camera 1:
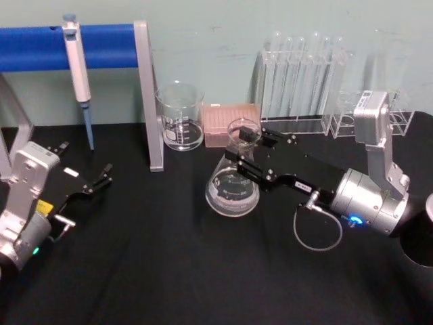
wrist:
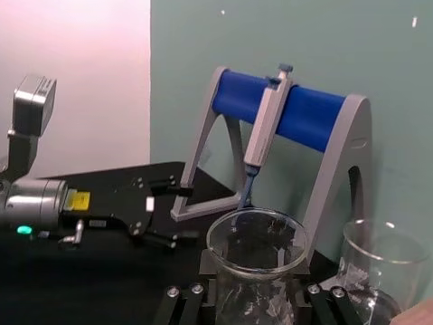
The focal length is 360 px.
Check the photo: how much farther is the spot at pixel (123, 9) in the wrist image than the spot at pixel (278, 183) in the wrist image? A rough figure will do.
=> 36 centimetres.
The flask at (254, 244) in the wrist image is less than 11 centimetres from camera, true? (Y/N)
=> N.
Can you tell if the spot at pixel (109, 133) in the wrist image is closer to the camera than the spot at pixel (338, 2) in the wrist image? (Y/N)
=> N.
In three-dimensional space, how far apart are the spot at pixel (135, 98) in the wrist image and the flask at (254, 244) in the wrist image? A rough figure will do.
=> 101 centimetres.
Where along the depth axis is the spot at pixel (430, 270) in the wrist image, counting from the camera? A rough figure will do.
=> 43 centimetres.
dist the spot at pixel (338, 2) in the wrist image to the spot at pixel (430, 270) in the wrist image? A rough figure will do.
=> 38 centimetres.
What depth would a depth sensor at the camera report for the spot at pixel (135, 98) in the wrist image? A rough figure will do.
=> 112 centimetres.
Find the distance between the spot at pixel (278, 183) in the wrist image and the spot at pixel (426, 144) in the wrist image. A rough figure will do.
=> 29 centimetres.
